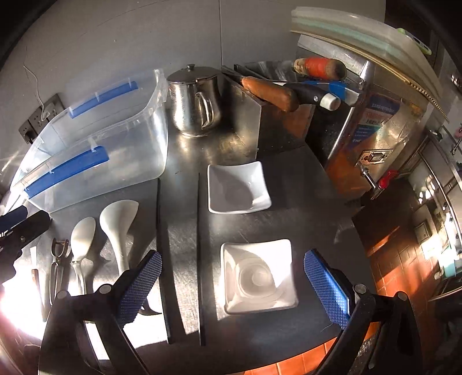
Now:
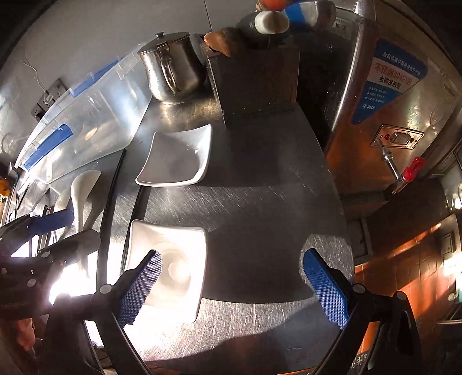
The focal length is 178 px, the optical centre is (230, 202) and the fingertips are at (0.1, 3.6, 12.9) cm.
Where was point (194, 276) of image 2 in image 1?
[278, 276]
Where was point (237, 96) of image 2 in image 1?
[269, 136]
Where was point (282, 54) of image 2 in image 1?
[306, 106]
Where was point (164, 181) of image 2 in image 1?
[234, 209]
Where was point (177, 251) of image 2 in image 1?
[258, 263]
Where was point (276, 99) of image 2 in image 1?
[294, 139]
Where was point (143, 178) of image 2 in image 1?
[211, 207]
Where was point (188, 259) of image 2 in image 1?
[267, 266]
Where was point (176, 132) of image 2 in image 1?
[225, 166]
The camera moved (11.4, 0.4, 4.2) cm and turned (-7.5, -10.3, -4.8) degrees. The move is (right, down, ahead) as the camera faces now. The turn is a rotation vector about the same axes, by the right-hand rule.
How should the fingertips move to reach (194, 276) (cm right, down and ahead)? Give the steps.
Match in image 1: (278, 276)
Lens distortion: small
Without the rotation = (278, 276) rotated by (7.5, 10.3, 4.8) degrees = (306, 259)
Disparity in x = 306 − 194 = 112 px
Pixels from centre = 306 − 230 = 76 px
Depth = (focal length × move right − pixels from centre × move ahead) ÷ disparity = (178 × 11.4 − 76 × 4.2) ÷ 112 = (2029.2 − 319.2) ÷ 112 = 1710 ÷ 112 = 15.3 cm
Right of the camera ≈ -3.3 cm
Down from the camera ≈ 6.8 cm
From the fingertips = (right, down, depth) − fingertips = (-3.3, 6.8, 15.3) − (0.1, 3.6, 12.9) = (-3.4, 3.2, 2.4) cm
Between the fingers? no
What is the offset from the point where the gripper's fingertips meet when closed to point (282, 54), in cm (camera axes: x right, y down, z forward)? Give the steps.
Match in image 1: (306, 106)
Lens distortion: too large to triangulate
Depth by eye ≈ 15.1 cm
Right of the camera ≈ 6.3 cm
Down from the camera ≈ -17.8 cm
From the fingertips = (right, down, depth) − fingertips = (6.3, -17.8, 15.1) − (0.1, 3.6, 12.9) = (6.2, -21.4, 2.2) cm
Between the fingers? no
